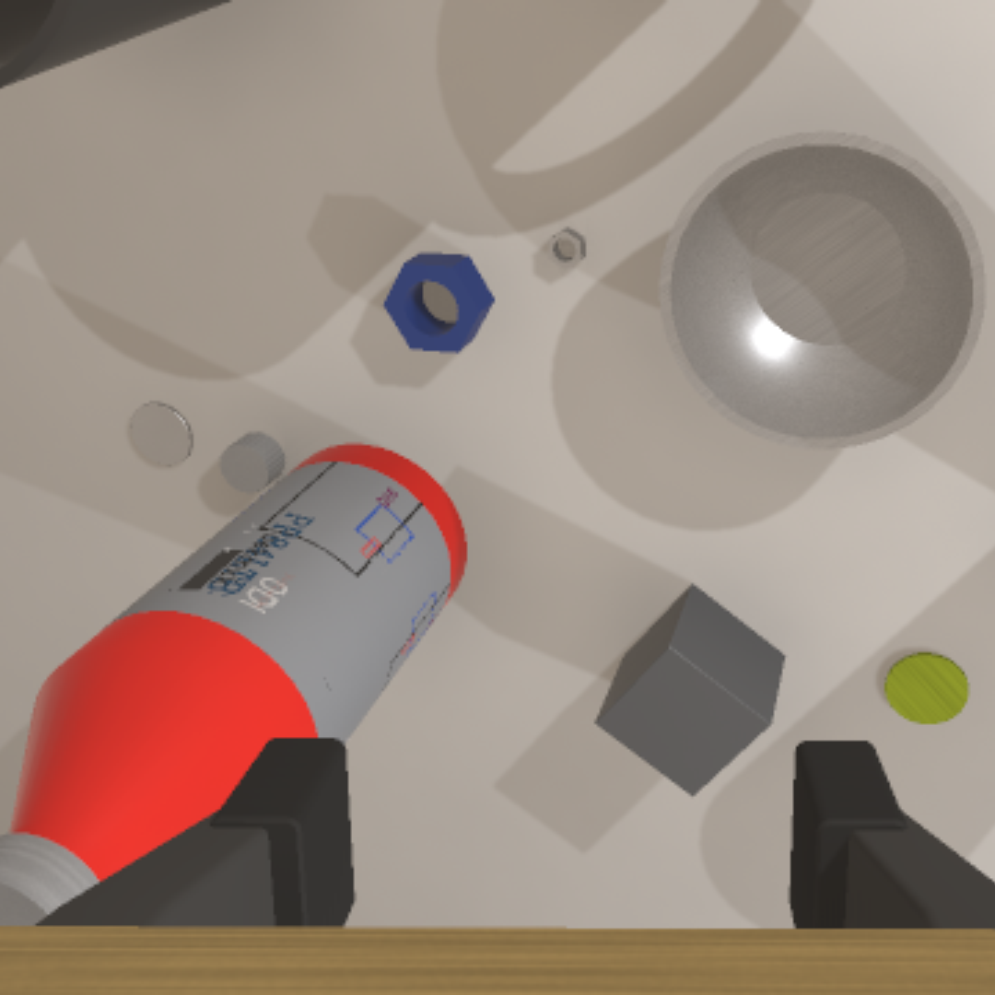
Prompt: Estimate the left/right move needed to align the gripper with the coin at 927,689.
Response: Roughly 0.099 m to the right.

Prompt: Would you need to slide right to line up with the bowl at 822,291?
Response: yes

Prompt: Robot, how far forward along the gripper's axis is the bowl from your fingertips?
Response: The bowl is 0.182 m ahead.

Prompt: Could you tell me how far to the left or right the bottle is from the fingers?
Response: About 0.088 m to the left, I think.

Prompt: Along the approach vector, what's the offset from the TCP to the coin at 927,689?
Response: That'd be 0.201 m.

